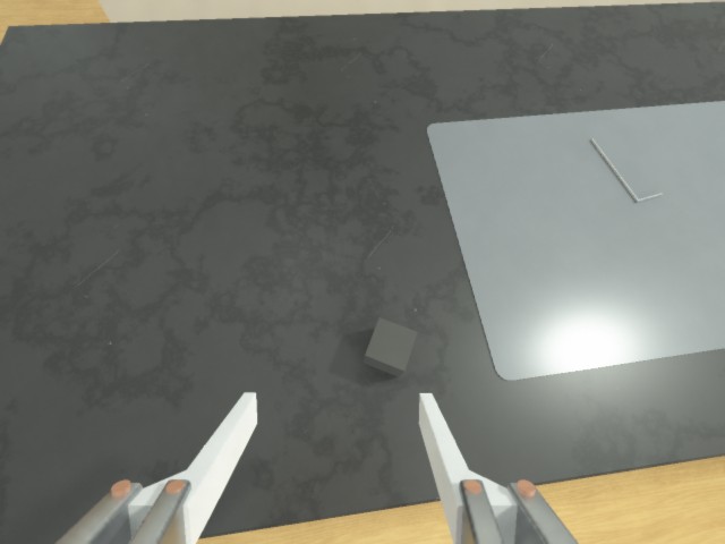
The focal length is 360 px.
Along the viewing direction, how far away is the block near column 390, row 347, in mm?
Looking through the camera, the block near column 390, row 347 is about 243 mm away.
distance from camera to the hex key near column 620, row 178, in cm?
From the viewpoint of this photo, the hex key near column 620, row 178 is 34.4 cm away.
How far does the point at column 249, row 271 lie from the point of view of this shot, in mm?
The point at column 249, row 271 appears at a camera distance of 292 mm.
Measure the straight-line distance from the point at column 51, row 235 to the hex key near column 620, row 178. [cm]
The distance from the point at column 51, row 235 to the hex key near column 620, row 178 is 51.4 cm.
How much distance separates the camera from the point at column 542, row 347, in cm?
In this image, the depth of the point at column 542, row 347 is roughly 27.5 cm.
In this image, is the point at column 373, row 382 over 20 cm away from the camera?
Yes.
